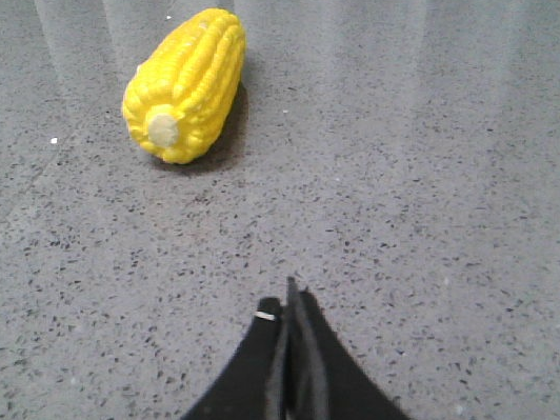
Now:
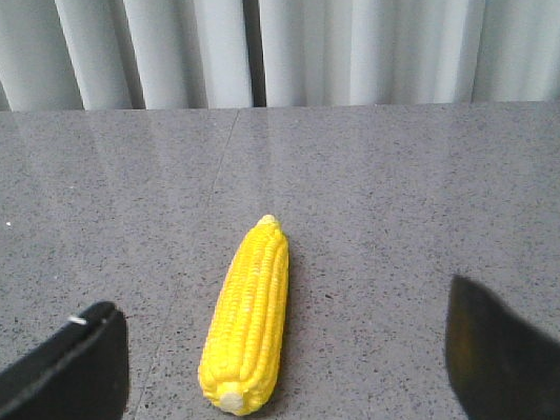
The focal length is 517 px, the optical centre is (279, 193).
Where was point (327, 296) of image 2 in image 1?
[290, 88]
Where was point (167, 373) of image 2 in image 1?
[90, 140]
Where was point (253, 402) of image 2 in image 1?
[191, 139]
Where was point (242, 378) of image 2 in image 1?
[176, 96]
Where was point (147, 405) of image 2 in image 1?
[60, 163]
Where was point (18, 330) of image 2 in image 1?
out of view
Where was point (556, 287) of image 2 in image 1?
[553, 81]
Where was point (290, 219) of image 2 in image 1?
[250, 38]
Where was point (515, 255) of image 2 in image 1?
[505, 60]
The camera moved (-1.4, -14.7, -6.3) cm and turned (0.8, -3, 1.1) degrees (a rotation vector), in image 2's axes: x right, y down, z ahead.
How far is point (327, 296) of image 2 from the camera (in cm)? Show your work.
Same point in image 1: (290, 88)
Lens distortion: small
Corrected for the turn = (290, 88) rotated by (-0.8, 3, -1.1) degrees = (315, 95)
Disparity in y = 95 - 296 = -201 px
Pixels from centre = 95 - 193 = -98 px
Depth = (focal length * move down - pixels from centre * move ahead) / disparity = (517 * (-14.7) - (-98) * (-6.3)) / (-201) = (-7599.9 - 617.4) / (-201) = -8217.3 / (-201) = 40.9 cm
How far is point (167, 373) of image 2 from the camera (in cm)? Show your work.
Same point in image 1: (90, 140)
Lens distortion: small
Corrected for the turn = (90, 140) rotated by (-0.8, 3, -1.1) degrees = (119, 151)
Disparity in y = 151 - 373 = -222 px
Pixels from centre = 151 - 193 = -42 px
Depth = (focal length * move down - pixels from centre * move ahead) / disparity = (517 * (-14.7) - (-42) * (-6.3)) / (-222) = (-7599.9 - 264.6) / (-222) = -7864.5 / (-222) = 35.4 cm
